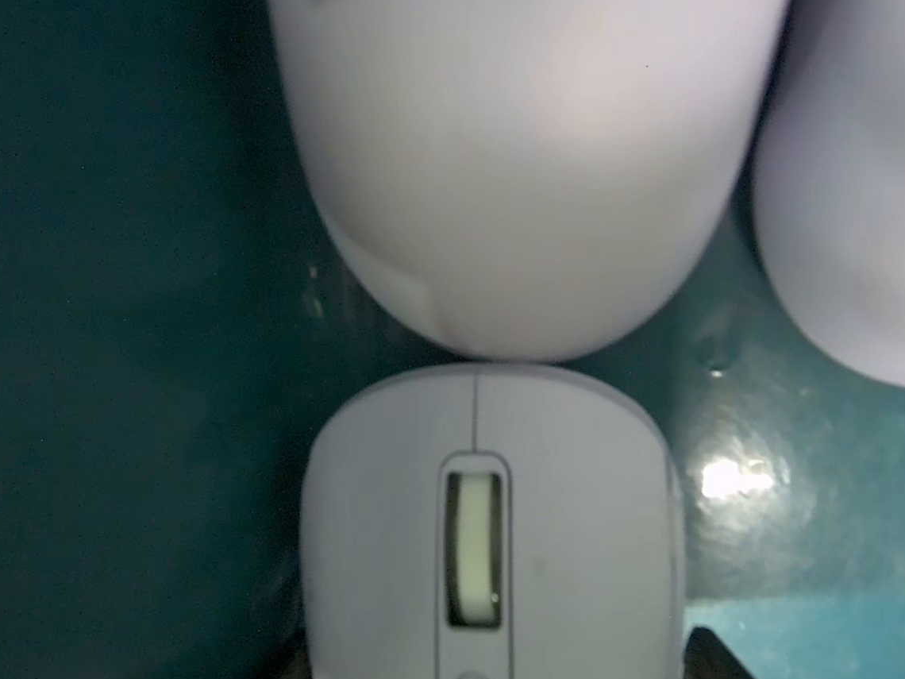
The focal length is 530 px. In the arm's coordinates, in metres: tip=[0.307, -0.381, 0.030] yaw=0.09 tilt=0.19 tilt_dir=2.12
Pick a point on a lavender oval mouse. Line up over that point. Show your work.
Lavender oval mouse: at (490, 561)
Spot straight below the gripper: (501, 647)
Error right in the picture ≈ 0.000 m
Error up in the picture ≈ 0.025 m
Picture right, in the arm's axes = (cos(yaw), sin(yaw)) = (cos(0.09), sin(0.09)) = (0.996, 0.090)
Picture up, in the arm's axes = (-sin(yaw), cos(yaw)) = (-0.090, 0.996)
Move = error right * picture right + error up * picture up = 0.000 * (0.996, 0.090) + 0.025 * (-0.090, 0.996) = (-0.002, 0.025) m
New position = tip + move = (0.307, -0.381) + (-0.002, 0.025) = (0.305, -0.356) m
Length of the move = sqrt((-0.002)^2 + 0.025^2) = 0.025 m
Lined up before moving (within 0.02 m)? 0.025 >= 0.02, so no
